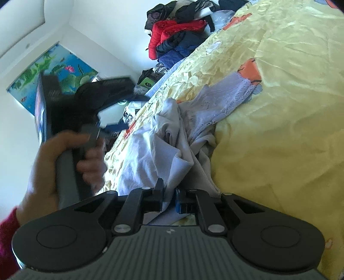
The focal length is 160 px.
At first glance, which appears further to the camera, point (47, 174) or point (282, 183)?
point (47, 174)

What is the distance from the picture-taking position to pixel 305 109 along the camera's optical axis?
0.293ft

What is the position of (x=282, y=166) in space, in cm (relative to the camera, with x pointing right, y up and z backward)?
(7.6, -1.5, -8.8)

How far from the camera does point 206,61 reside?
36.5cm

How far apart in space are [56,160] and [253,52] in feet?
1.012

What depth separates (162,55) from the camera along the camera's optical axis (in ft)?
4.647

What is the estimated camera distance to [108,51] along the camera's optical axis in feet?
8.167

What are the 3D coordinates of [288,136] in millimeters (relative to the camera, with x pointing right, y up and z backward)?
(88, 5, -94)

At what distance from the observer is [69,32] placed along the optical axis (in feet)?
6.747

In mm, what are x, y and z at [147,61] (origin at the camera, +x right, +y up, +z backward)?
(-362, 1371, -2395)

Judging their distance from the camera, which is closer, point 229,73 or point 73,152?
point 73,152

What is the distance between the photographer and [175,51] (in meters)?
1.285

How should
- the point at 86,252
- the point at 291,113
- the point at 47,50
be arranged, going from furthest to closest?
1. the point at 47,50
2. the point at 291,113
3. the point at 86,252

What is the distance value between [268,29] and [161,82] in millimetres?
617

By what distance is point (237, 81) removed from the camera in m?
0.183

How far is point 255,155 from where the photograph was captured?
0.113 metres

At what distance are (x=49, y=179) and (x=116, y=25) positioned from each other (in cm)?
271.1

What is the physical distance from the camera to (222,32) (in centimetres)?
42.5

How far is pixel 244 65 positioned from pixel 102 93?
206mm

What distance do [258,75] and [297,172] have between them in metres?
0.137

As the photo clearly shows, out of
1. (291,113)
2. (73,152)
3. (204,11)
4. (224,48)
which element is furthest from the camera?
(204,11)

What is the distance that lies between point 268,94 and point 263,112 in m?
0.024

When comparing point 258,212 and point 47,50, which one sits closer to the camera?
point 258,212
